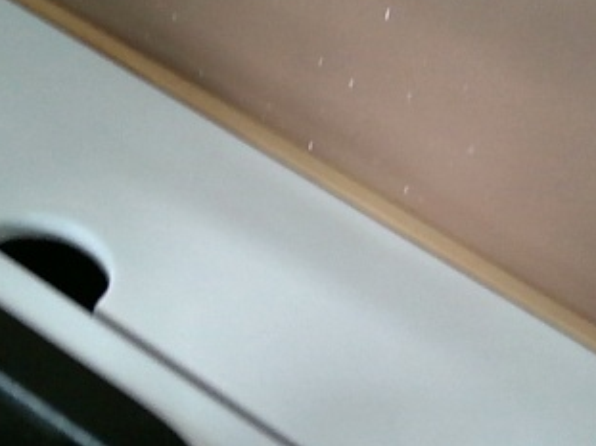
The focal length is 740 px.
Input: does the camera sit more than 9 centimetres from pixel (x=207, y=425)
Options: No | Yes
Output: Yes
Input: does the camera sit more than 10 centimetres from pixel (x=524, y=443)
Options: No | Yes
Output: Yes
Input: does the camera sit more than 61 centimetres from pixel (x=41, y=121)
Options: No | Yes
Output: No
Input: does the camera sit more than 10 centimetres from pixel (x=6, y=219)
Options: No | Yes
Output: Yes
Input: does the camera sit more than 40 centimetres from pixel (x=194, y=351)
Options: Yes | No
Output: No
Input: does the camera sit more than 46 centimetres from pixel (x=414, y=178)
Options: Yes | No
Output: No
